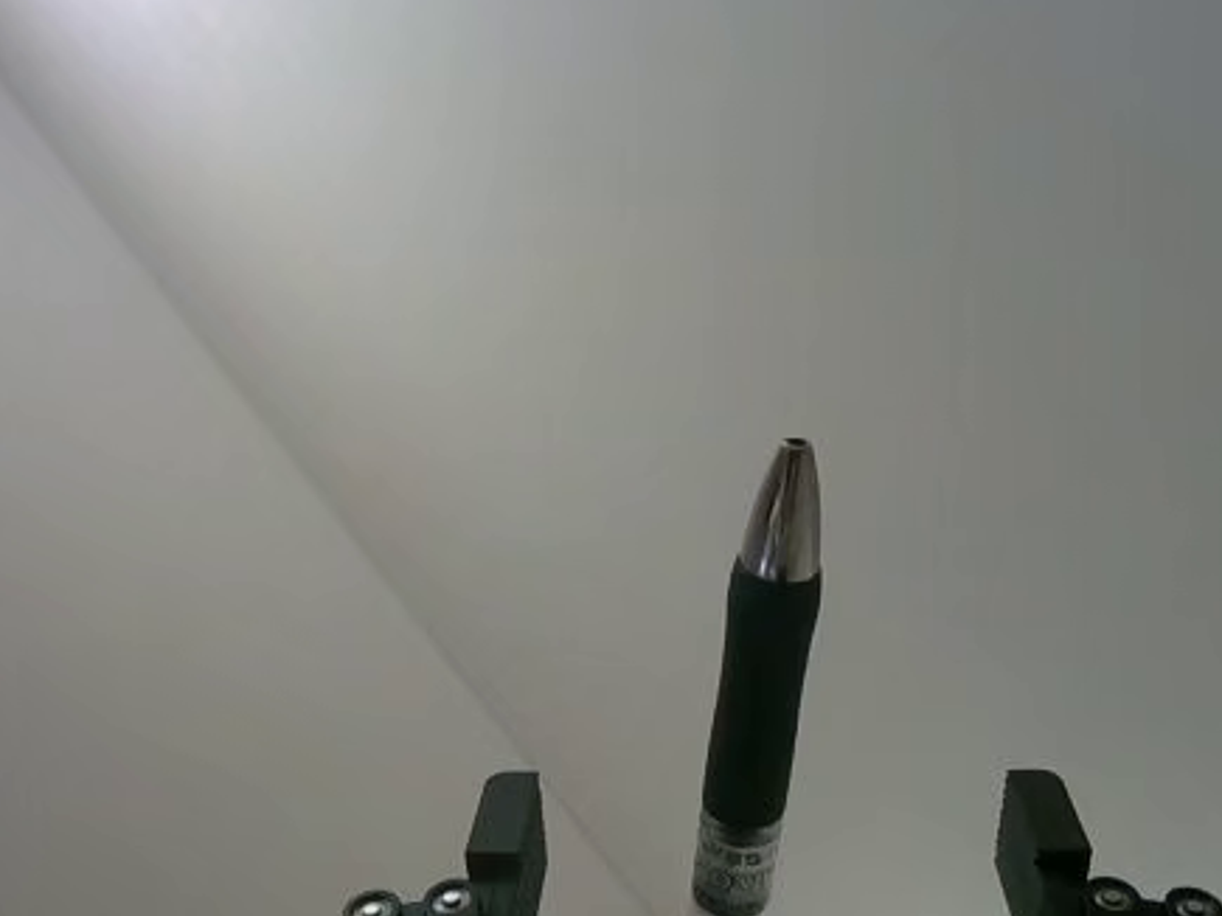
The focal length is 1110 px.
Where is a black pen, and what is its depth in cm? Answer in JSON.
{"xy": [773, 585], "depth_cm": 14.2}
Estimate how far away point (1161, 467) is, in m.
0.346
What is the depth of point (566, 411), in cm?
58.6
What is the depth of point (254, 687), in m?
0.869
